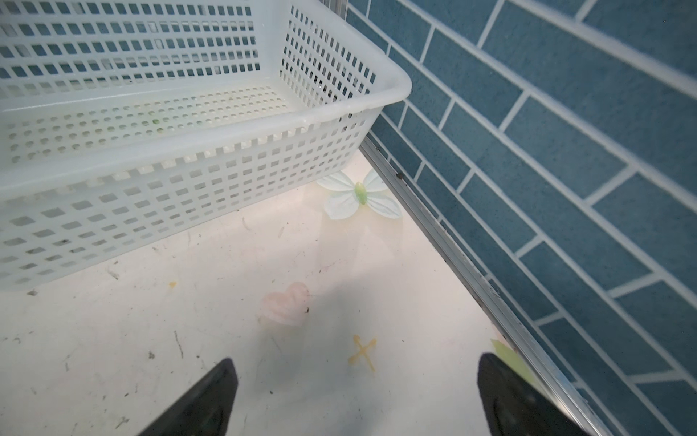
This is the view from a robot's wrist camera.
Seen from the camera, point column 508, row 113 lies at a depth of 0.226 meters.
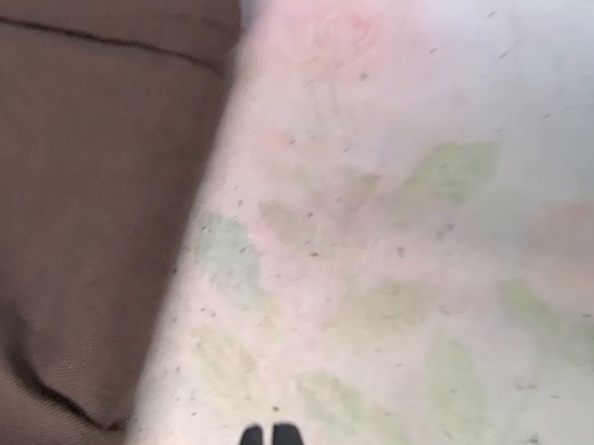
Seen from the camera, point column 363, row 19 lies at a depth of 0.281 meters.
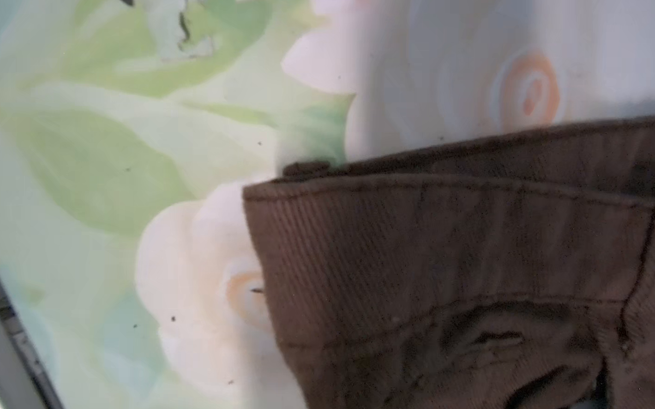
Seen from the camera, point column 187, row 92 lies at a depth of 0.085 meters.
